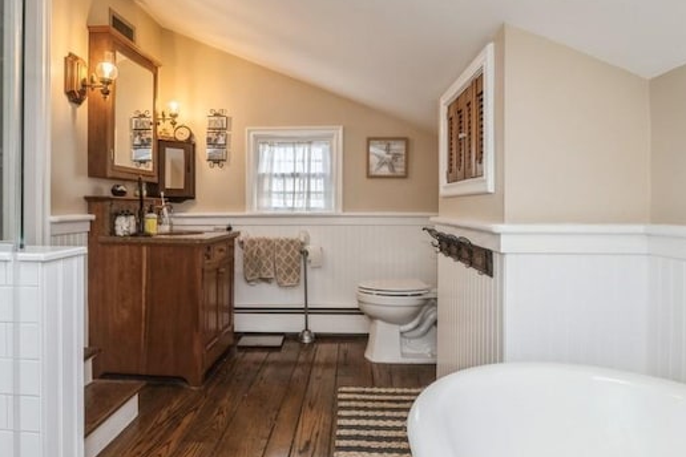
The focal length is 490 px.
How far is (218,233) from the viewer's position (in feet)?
10.7

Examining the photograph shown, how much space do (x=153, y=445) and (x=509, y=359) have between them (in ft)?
4.82

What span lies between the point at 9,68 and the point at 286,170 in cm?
263

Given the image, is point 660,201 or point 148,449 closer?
point 660,201

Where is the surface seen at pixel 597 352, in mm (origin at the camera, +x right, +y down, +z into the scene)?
(823, 401, 1655)

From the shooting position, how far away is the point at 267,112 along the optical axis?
380 centimetres

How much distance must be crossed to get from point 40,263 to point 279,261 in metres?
2.47

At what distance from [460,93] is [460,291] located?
907 mm

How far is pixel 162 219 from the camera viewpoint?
350cm

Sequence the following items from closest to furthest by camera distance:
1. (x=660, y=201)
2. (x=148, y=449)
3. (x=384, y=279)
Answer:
1. (x=660, y=201)
2. (x=148, y=449)
3. (x=384, y=279)

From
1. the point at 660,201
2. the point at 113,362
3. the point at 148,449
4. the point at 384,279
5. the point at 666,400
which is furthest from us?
the point at 384,279

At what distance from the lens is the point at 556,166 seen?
162 centimetres

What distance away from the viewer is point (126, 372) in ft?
8.97

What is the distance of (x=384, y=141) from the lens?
12.5 feet

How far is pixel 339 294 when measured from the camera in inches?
152

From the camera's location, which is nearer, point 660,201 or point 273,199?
point 660,201

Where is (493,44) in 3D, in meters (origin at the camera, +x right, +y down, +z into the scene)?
(0.53, -0.65, 1.73)

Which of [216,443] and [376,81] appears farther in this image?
[376,81]

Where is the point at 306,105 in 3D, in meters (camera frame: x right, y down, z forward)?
(-0.29, -0.97, 3.80)

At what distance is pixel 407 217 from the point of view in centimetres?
385

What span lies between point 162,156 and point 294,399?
78.0 inches

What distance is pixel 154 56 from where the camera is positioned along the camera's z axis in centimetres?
354

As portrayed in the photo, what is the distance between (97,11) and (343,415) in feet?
8.65
